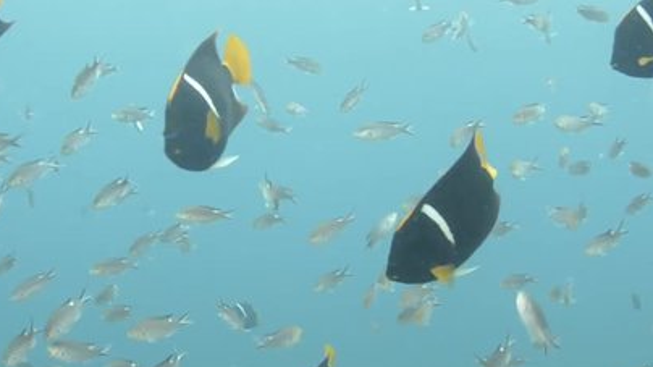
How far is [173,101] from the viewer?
9.97ft

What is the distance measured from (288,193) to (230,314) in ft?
8.20

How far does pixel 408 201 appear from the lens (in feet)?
28.6

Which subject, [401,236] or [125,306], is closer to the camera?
[401,236]

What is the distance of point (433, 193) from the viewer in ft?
8.23

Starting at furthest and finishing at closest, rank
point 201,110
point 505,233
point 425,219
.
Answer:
1. point 505,233
2. point 201,110
3. point 425,219

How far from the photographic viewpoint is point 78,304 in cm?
862

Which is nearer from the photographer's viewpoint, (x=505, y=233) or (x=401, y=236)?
(x=401, y=236)

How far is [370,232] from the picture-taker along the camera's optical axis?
30.1ft

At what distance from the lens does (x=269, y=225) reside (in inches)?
461

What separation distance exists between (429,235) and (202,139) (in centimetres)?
100

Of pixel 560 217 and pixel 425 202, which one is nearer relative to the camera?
pixel 425 202

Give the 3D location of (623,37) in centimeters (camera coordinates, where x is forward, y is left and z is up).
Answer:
(336, -124, 61)

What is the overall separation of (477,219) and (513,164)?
33.1ft

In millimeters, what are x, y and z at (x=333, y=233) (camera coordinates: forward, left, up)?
(9875, -90, -620)

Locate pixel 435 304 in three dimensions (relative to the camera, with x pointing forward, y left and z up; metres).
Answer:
(9.17, -1.25, -1.39)

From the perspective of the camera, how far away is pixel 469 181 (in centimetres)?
249

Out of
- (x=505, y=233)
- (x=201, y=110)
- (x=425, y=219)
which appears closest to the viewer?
(x=425, y=219)

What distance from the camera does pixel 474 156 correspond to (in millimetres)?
2476

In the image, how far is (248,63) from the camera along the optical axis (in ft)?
9.98

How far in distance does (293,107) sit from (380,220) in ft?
19.0

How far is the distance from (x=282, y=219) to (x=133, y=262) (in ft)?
7.31

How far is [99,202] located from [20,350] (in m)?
1.92
